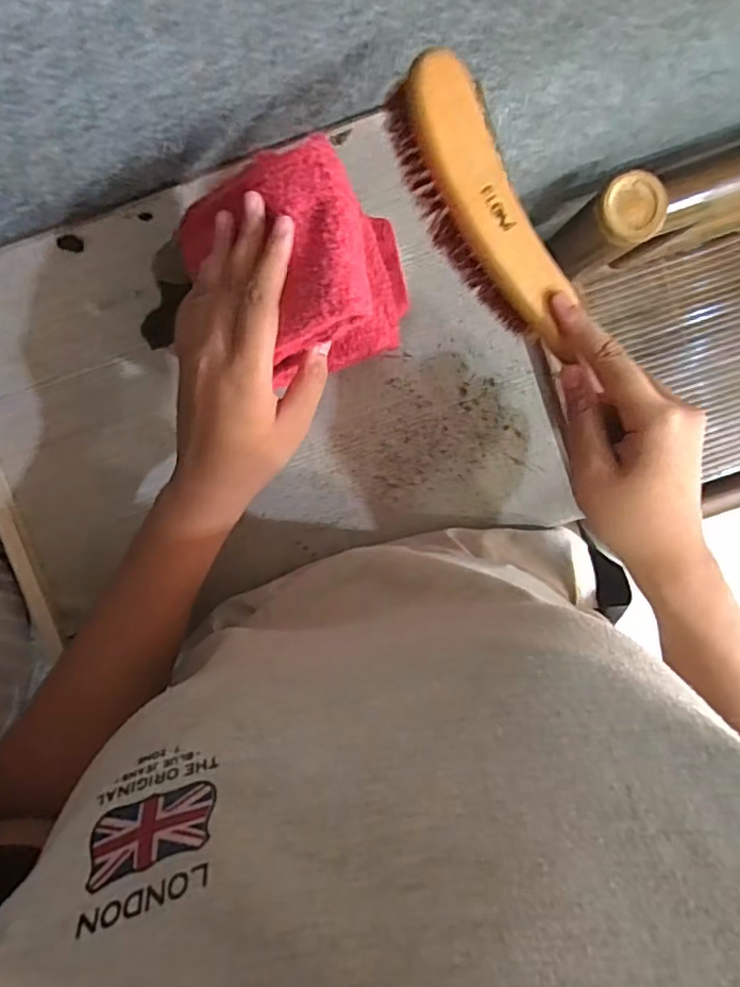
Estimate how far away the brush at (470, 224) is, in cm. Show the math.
Edge pixels: (422, 51), (568, 360)
True size across the view ≈ 18.1 cm
Size in the image = √((568 − 422)² + (360 − 51)²) = 342 px
Focal length ≈ 620 px
Depth = focal length × true size ÷ size in the image = 620 × 18.1 ÷ 342 = 32.8 cm
